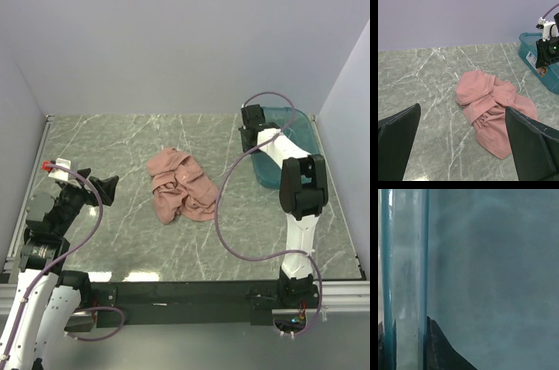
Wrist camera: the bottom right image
Any idea how far the thin bin wall at column 405, row 210 is from the spot at pixel column 520, row 286?
=> 85 mm
What's the distance to the thin bin wall at column 405, row 210 from the camera position?
=> 186 mm
Could you estimate how far the spot at pixel column 545, row 354 is from the camera?
=> 237 mm
Tell me how far into the scene the spot at pixel column 515, row 359 sits, measured from the camera.
=> 230 mm
depth of the spot at pixel column 499, row 366
=> 227 mm
